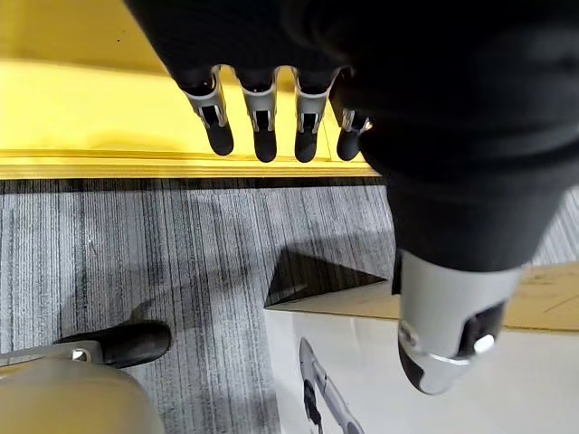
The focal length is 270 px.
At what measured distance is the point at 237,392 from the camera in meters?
0.521

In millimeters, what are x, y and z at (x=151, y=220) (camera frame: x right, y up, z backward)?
(-294, 11, -546)

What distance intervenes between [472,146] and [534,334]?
0.465ft

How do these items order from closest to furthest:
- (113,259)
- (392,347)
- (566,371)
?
(566,371)
(392,347)
(113,259)

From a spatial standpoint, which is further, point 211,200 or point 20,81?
point 211,200

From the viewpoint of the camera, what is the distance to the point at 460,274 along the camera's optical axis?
0.072 metres

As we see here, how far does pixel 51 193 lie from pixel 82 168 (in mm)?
204

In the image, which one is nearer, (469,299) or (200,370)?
(469,299)

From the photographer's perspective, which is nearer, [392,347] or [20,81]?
[392,347]

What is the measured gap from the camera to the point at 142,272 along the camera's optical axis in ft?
1.706

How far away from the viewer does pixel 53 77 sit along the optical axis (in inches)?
14.11

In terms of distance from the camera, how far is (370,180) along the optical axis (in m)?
0.745

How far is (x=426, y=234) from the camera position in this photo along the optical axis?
0.227 feet

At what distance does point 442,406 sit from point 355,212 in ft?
1.757

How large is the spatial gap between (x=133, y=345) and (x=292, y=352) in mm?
278

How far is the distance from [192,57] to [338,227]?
60.7 cm

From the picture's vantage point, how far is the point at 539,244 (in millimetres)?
71

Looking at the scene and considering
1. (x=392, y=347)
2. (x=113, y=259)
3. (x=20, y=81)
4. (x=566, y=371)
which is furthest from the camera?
(x=113, y=259)

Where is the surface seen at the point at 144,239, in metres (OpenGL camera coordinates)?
(-0.301, -0.026, -0.534)

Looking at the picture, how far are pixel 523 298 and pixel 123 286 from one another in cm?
57.9

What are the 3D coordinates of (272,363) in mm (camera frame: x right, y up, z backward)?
(-50, -272, -536)

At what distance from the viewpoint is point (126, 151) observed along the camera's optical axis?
377mm

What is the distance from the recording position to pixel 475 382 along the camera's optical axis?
169 millimetres
